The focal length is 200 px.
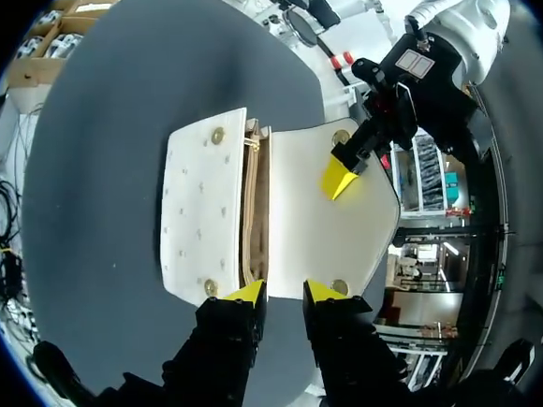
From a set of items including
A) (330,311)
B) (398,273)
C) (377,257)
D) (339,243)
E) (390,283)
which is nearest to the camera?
(330,311)

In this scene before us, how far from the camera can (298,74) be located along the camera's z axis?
0.530 m

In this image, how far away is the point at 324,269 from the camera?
7.39 inches

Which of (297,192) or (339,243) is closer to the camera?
(339,243)

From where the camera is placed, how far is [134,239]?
8.37 inches

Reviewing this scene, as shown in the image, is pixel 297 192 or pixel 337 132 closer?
pixel 337 132

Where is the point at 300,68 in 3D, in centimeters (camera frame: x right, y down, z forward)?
(8.6, -44.8, 54.3)

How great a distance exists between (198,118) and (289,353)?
0.587 m

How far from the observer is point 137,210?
21.9 cm

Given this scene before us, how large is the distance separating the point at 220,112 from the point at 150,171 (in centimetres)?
16.7

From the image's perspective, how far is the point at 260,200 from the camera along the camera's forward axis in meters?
0.225

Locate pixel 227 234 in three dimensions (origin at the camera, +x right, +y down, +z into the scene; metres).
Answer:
(-0.039, 0.027, 0.171)

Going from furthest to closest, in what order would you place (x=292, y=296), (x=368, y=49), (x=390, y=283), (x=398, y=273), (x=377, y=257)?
(x=398, y=273), (x=390, y=283), (x=368, y=49), (x=292, y=296), (x=377, y=257)

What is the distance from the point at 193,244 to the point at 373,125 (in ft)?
0.667

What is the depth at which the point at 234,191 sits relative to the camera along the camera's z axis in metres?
0.173

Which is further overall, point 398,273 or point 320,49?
point 398,273

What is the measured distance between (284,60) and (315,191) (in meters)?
0.502

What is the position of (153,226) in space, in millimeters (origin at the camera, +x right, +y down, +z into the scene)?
(-162, 31, 235)

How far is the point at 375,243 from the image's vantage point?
0.156 m

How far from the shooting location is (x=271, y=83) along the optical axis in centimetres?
43.2

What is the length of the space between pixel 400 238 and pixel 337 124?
5.786 feet

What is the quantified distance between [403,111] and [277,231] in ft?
0.575

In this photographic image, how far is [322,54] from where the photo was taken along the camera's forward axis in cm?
261.9
